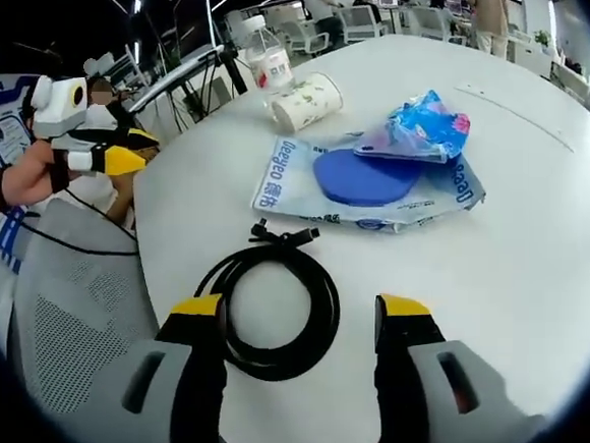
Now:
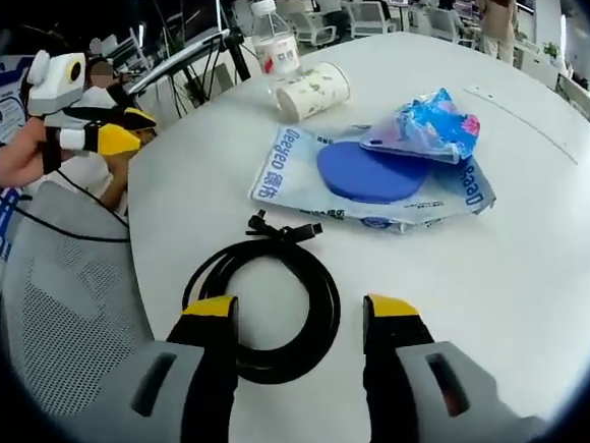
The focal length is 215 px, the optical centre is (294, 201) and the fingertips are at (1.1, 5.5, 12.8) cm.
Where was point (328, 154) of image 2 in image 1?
[323, 162]
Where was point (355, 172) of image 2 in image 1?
[350, 178]
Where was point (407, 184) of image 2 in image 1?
[399, 186]
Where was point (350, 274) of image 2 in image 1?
[349, 275]
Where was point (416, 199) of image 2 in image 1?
[408, 199]
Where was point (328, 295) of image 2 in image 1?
[328, 296]
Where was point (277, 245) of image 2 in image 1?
[279, 251]
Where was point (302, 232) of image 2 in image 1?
[301, 237]
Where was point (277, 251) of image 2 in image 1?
[279, 255]
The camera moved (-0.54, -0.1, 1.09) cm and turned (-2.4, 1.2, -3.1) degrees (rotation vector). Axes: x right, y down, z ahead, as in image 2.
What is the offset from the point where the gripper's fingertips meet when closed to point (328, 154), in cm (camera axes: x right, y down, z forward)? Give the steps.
In image 1: (323, 162)
Lens distortion: small
Corrected for the turn = (323, 162) rotated by (2.4, -1.2, 3.1) degrees = (321, 154)
Disparity in x = 321 − 328 = -7 px, too small to triangulate
Depth ≈ 20.7 cm
Right of the camera ≈ 3.3 cm
Down from the camera ≈ -4.7 cm
From the fingertips = (right, down, depth) − fingertips = (3.3, -4.7, 20.7) − (1.1, 5.5, 12.8) = (2.2, -10.2, 7.9) cm
Would the fingertips close on that exact spot? no
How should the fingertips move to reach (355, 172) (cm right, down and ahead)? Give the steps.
In image 1: (350, 178)
Lens distortion: small
Corrected for the turn = (350, 178) rotated by (2.4, -1.2, 3.1) degrees = (347, 172)
Disparity in x = 347 − 355 = -8 px, too small to triangulate
Depth ≈ 18.2 cm
Right of the camera ≈ 5.3 cm
Down from the camera ≈ -2.6 cm
From the fingertips = (right, down, depth) − fingertips = (5.3, -2.6, 18.2) − (1.1, 5.5, 12.8) = (4.2, -8.1, 5.4) cm
Would the fingertips close on that exact spot? no
